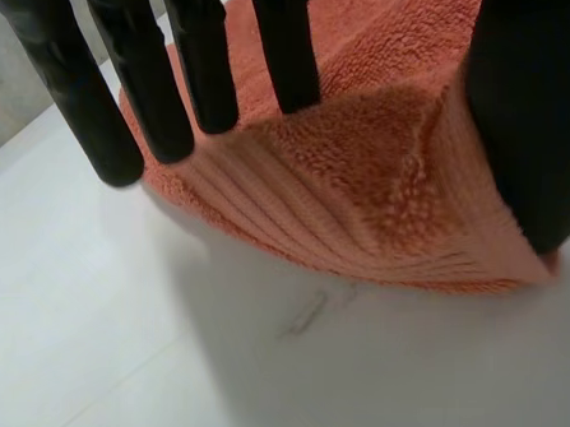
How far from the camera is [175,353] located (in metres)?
0.162

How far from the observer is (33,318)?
0.754ft

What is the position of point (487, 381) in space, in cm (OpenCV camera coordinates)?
(4.3, 3.6, 10.6)

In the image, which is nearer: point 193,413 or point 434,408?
point 434,408

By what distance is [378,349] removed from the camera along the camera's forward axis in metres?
0.124

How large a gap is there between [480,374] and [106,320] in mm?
143

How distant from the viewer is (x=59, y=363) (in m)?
0.193

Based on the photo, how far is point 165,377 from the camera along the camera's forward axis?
6.18 inches

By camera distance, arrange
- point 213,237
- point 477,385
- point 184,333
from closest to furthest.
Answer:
point 477,385 < point 184,333 < point 213,237

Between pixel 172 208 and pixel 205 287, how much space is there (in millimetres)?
64

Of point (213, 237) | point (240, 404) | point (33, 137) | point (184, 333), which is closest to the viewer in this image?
point (240, 404)

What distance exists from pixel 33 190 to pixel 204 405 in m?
0.293

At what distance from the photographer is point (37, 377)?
194 mm

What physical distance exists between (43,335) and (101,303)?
34 mm

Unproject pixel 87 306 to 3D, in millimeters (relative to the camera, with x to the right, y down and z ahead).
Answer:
(-84, 40, 210)

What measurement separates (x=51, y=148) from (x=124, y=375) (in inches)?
12.50

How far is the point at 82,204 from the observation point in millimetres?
297

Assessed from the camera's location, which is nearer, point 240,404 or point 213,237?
point 240,404

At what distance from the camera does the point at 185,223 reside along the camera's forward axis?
8.49 inches

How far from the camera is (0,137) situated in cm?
61.7

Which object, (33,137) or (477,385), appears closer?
(477,385)

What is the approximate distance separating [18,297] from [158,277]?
4.15 inches

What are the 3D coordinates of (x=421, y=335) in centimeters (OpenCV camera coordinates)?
(3.3, 2.9, 12.0)
